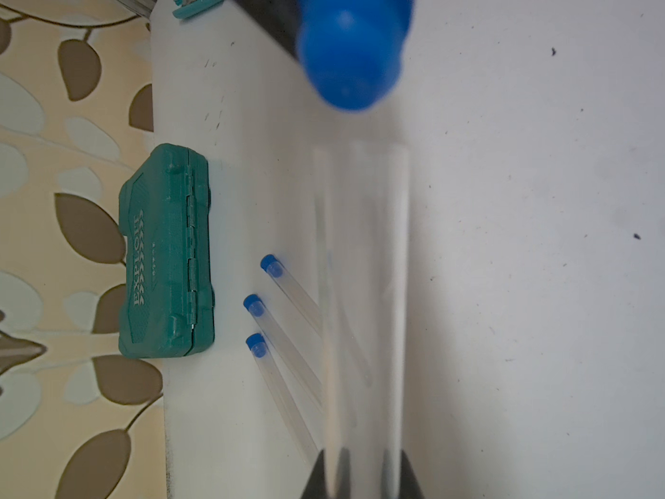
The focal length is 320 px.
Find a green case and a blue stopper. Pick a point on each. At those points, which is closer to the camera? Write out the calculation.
Green case: at (165, 313), depth ≈ 36.0 cm
Blue stopper: at (270, 259), depth ≈ 31.2 cm
Comparison: 31.2 < 36.0
Closer: blue stopper
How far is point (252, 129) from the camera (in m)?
0.36
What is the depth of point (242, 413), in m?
0.35
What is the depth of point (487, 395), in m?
0.19
